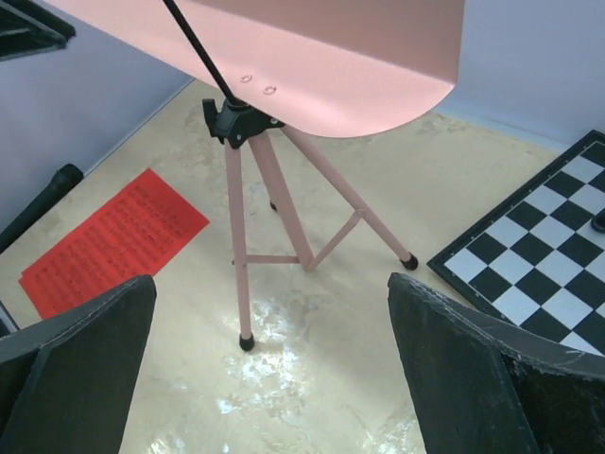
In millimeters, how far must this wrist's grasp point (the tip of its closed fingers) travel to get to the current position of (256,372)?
407

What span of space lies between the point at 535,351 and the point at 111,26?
0.241 meters

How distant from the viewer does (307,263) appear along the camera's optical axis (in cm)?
55.9

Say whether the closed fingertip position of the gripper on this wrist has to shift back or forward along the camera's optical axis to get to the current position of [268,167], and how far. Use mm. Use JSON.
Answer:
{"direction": "forward", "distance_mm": 247}

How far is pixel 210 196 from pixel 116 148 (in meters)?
0.283

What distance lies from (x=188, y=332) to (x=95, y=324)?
0.502 metres

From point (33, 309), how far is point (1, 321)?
5.5 cm

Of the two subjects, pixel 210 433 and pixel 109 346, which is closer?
pixel 109 346

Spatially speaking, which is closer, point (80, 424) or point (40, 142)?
point (80, 424)

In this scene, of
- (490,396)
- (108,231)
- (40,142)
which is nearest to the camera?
(490,396)

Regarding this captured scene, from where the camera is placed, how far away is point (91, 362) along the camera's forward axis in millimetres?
93

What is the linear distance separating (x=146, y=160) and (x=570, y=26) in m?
0.699

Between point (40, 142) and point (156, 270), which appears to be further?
point (40, 142)

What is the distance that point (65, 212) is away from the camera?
755mm

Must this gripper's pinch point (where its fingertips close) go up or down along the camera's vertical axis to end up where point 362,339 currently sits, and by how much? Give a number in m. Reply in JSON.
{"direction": "down", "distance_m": 0.112}

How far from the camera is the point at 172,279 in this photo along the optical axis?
24.55 inches

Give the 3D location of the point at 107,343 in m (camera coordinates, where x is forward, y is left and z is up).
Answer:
(0.102, 0.051, -0.030)

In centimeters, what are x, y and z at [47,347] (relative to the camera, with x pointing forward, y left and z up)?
(7.6, 5.0, -2.4)

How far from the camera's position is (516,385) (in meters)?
0.074

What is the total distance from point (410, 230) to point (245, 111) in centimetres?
34.5

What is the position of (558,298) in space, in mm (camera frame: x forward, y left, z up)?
(483, -289, -81)

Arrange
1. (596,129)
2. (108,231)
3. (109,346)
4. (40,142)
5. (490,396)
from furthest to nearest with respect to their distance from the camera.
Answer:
(40,142), (108,231), (596,129), (109,346), (490,396)

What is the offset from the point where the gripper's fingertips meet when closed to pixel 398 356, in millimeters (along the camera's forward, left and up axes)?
(352, -127, -127)

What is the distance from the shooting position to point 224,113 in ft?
1.091

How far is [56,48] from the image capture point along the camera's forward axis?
43.4 centimetres

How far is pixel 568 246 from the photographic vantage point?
1.684 feet

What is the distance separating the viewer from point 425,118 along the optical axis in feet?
2.305
